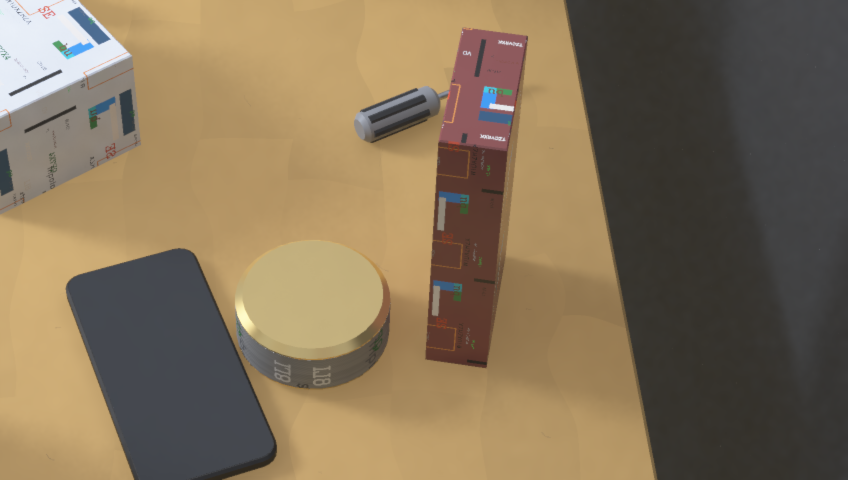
depth to the screwdriver seen at x=398, y=113 = 121.0 centimeters
the phone seen at x=170, y=370 depth estimate = 108.6 centimeters
distance from the phone seen at x=170, y=370 to the can seen at x=312, y=314 = 8.3 centimeters
